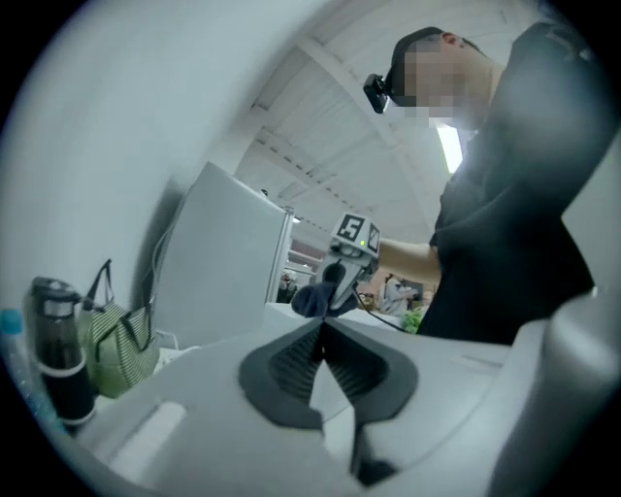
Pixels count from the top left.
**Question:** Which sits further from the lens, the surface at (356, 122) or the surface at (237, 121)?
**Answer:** the surface at (356, 122)

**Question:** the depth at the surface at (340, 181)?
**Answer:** 244 cm

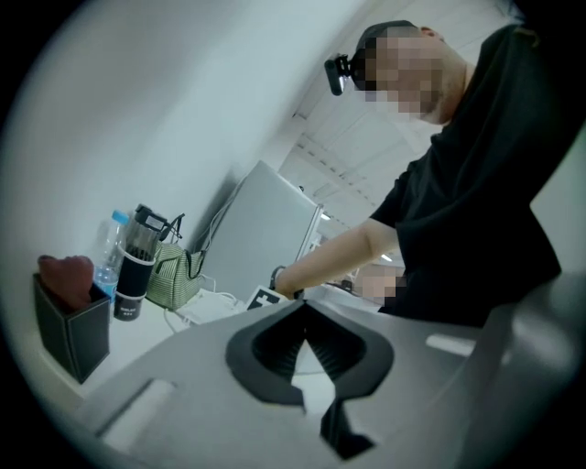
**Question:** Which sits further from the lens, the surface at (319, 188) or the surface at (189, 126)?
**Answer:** the surface at (319, 188)

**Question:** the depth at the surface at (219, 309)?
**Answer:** 41 cm

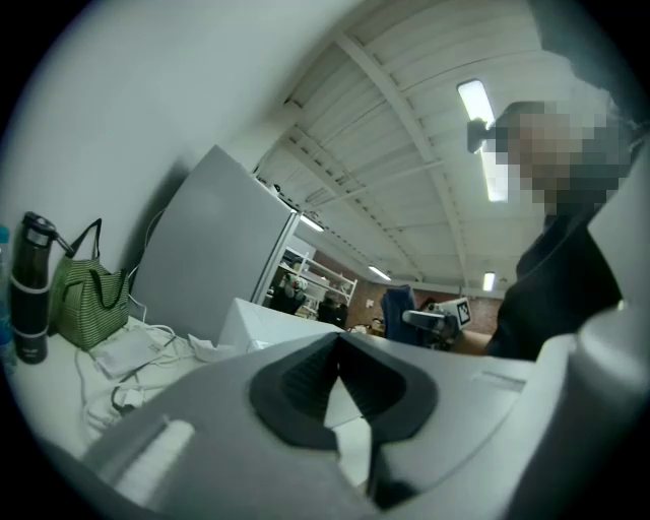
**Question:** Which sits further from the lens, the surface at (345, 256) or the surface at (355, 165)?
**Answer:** the surface at (345, 256)

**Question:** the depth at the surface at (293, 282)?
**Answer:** 201 cm

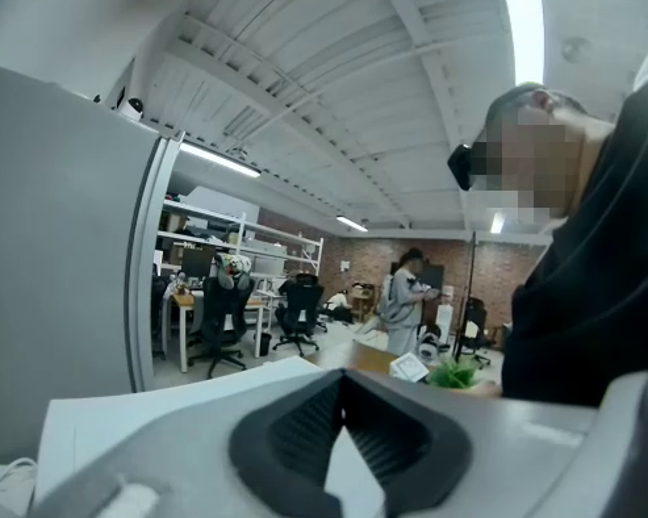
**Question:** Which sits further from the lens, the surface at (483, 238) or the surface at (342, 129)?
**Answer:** the surface at (483, 238)

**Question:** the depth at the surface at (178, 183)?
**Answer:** 304 cm

